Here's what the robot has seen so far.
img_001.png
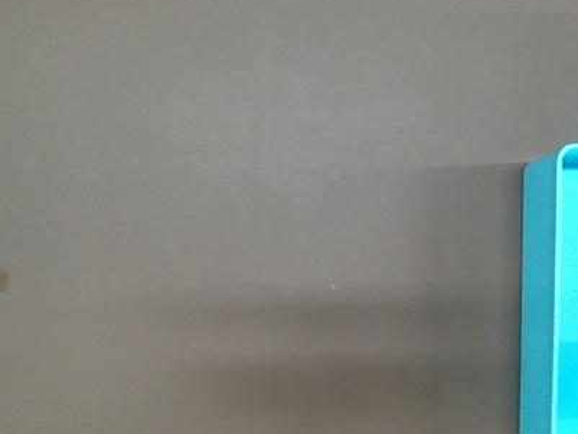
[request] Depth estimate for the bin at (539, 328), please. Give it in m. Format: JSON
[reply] {"answer_m": 0.517}
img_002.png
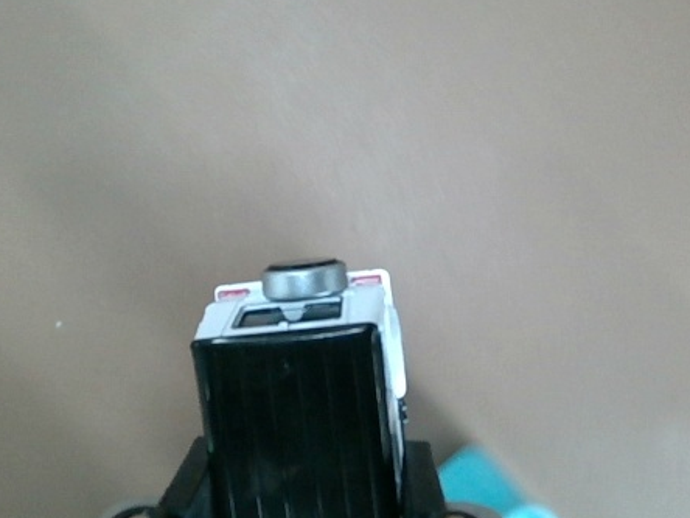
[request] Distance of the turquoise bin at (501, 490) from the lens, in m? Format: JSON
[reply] {"answer_m": 0.303}
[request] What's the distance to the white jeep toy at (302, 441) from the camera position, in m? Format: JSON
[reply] {"answer_m": 0.145}
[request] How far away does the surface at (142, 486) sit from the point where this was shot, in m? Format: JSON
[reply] {"answer_m": 0.342}
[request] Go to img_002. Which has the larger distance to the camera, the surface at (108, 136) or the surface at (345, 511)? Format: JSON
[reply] {"answer": "surface at (108, 136)"}
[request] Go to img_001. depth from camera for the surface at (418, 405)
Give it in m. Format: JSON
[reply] {"answer_m": 0.578}
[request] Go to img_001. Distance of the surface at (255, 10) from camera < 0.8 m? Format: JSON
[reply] {"answer": true}
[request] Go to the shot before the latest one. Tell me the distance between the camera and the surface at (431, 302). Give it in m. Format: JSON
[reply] {"answer_m": 0.574}
